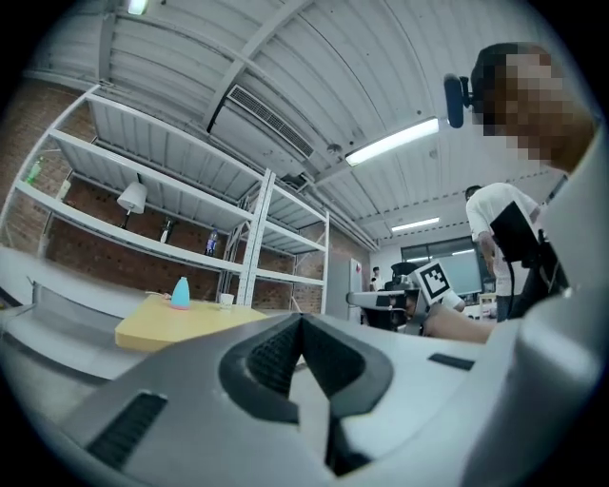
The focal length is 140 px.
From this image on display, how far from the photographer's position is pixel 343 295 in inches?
89.07

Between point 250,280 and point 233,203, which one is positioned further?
point 233,203

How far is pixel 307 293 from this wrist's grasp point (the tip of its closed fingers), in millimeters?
2342

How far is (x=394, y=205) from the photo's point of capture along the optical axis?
2.914 metres

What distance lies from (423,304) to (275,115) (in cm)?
195.1

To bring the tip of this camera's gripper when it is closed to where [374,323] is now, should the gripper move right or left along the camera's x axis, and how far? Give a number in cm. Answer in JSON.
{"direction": "right", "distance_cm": 13.5}

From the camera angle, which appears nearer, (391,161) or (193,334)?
(193,334)

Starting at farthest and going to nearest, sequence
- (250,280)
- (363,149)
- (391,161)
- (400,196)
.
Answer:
(400,196) > (391,161) > (363,149) > (250,280)

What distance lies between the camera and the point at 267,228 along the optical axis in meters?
1.236

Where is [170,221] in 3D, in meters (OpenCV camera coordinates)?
(-0.887, -0.146, 0.751)

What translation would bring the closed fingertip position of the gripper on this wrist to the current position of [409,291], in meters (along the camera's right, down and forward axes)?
(0.176, 0.031, 0.101)

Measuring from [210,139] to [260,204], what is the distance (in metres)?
1.253

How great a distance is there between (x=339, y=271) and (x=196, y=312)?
2.249m

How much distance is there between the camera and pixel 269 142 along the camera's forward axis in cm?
152.4

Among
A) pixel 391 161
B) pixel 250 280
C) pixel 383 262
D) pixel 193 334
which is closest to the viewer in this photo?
pixel 193 334

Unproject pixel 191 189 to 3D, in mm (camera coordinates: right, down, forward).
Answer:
(-745, -355, 782)

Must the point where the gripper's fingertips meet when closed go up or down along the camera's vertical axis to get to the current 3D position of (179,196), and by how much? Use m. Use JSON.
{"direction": "up", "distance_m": 0.409}

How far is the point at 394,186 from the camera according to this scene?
2.377 metres

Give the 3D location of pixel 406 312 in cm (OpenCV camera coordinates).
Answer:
(18.2, 12.4, 20.9)

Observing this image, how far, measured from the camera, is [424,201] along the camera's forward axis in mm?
2546

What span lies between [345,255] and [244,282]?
9.687 feet

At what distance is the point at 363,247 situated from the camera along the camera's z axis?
455.8 centimetres

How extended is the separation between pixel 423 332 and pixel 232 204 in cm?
186.2

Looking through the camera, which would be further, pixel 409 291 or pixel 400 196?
pixel 400 196

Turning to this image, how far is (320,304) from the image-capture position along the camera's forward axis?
248.6cm

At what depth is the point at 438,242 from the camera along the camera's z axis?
349.8 cm

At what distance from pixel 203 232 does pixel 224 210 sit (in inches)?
20.81
